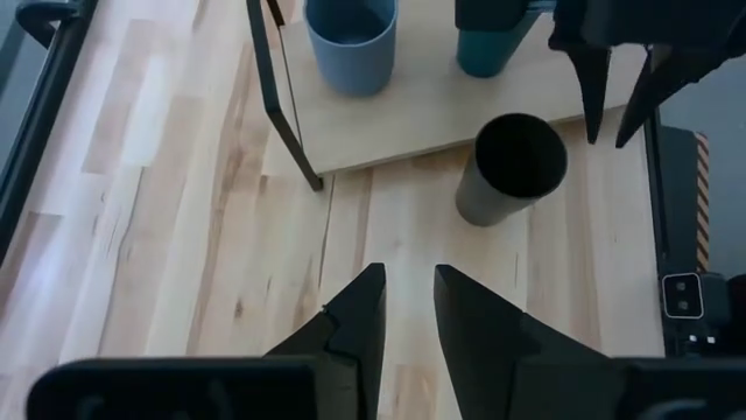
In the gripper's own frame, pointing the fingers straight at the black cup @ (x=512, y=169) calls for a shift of 12.1 centimetres to the right and 2.9 centimetres down.
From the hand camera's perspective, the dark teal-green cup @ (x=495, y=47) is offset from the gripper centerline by 8.3 centimetres up.
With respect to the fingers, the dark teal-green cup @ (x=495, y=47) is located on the right.
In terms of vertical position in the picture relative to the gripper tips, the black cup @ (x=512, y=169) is further up.
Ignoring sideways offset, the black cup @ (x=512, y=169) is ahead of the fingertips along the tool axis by 26.3 centimetres.
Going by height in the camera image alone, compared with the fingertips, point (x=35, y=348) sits lower.
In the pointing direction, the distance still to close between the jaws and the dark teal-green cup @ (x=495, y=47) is 30.7 centimetres.
